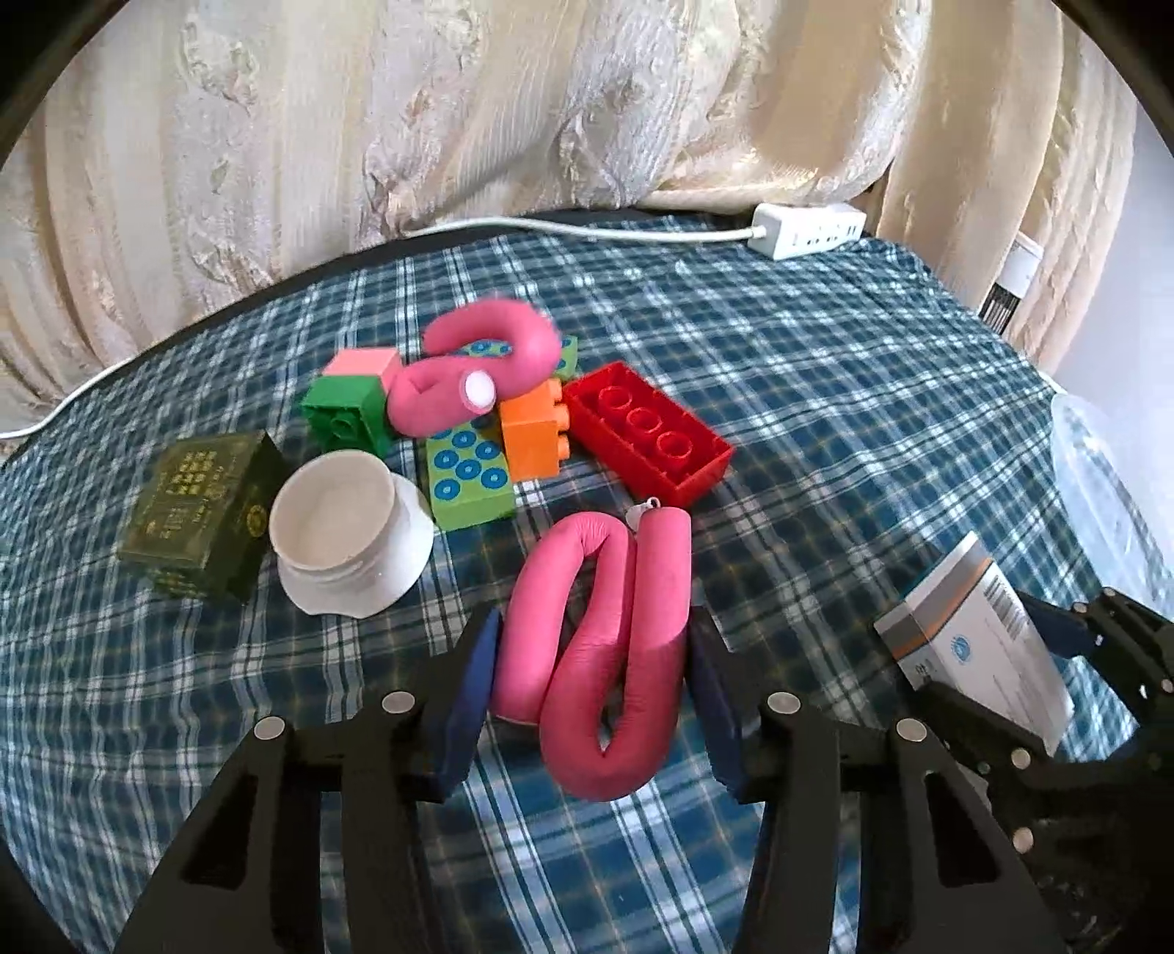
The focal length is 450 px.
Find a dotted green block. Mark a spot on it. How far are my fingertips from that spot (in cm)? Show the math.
Where the fingertips would meet: pixel (588, 616), depth ≈ 13.1 cm
Dotted green block: pixel (470, 488), depth ≈ 15.3 cm
Forward = object depth - fingertip depth = 15.3 - 13.1 = 2.2 cm
Right of the fingertips ≈ -4.1 cm
Down from the fingertips ≈ -3.8 cm
Total distance = sqrt(forward^2 + right^2 + down^2) = sqrt(2.2^2 + (-4.1)^2 + (-3.8)^2) = 6.0 cm
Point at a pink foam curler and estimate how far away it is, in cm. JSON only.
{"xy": [438, 392], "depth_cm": 13.7}
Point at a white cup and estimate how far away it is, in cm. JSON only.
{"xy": [352, 531], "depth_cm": 13.1}
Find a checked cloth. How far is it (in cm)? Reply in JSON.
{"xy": [886, 428], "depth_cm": 20.2}
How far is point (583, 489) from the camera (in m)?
0.172
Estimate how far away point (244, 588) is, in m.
0.133
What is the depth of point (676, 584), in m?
0.113
